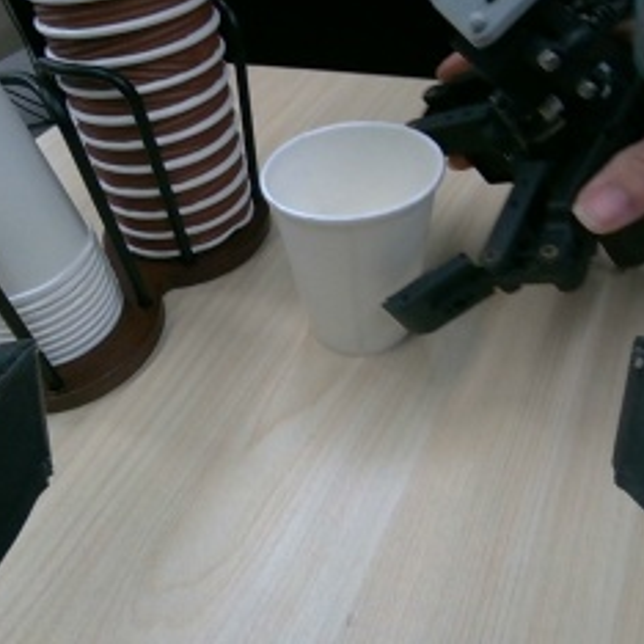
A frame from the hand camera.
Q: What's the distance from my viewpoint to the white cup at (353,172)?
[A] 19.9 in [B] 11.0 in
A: [B]
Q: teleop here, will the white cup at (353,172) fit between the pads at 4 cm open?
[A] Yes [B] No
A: [B]
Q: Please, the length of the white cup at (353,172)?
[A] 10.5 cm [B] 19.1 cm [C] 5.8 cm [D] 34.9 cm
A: [A]
